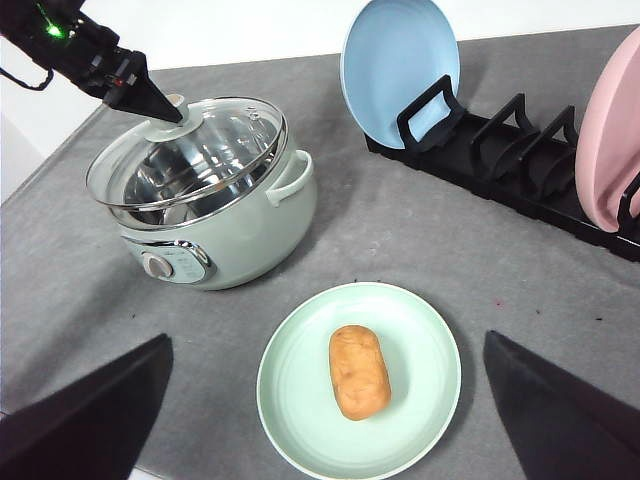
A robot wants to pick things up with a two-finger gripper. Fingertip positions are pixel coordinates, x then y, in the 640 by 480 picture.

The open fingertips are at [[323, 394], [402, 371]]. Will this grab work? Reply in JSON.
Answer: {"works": true}

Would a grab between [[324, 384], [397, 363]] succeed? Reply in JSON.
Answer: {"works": true}

